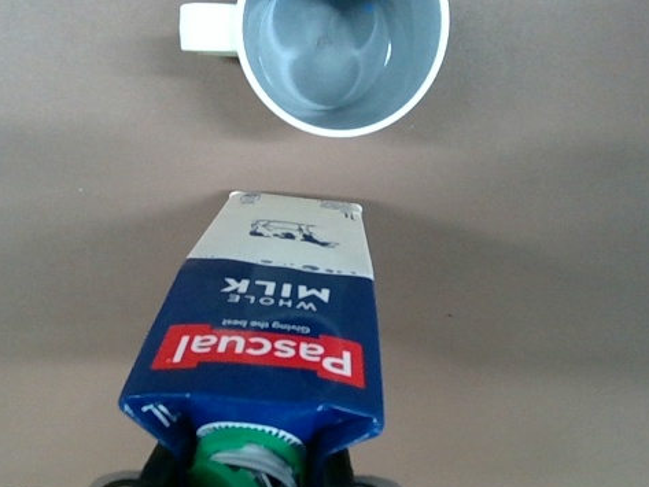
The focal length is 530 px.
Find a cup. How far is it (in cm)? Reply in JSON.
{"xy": [334, 29], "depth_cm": 29.0}
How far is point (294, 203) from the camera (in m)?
0.282
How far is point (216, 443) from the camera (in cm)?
12.7
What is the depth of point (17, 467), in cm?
39.3
